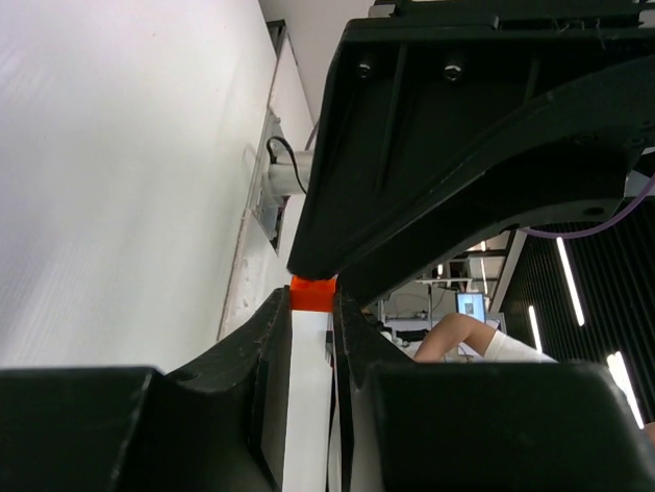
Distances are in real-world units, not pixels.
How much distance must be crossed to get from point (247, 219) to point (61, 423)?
52.2 cm

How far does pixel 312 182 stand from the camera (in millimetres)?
138

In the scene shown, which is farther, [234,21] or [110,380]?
[234,21]

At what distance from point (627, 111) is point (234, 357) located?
121mm

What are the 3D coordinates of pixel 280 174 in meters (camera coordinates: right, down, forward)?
(-0.069, -0.105, 0.605)

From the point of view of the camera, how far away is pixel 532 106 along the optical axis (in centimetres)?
11.0

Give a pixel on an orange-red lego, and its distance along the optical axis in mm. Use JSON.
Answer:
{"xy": [313, 292], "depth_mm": 139}

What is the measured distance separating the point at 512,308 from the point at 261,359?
17.072 feet

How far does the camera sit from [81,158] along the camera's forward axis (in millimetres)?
275

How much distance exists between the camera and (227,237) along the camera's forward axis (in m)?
0.49

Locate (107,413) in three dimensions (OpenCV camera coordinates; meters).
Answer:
(-0.017, 0.013, 0.031)

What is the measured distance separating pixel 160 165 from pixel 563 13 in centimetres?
32.7

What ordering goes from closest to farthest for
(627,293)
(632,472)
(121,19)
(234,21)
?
(632,472) → (121,19) → (234,21) → (627,293)

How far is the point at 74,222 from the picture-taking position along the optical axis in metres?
0.27

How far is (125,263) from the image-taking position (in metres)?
0.31

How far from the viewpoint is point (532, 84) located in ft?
0.38

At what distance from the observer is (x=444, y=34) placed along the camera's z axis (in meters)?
0.12

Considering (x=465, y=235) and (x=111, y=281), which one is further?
(x=111, y=281)
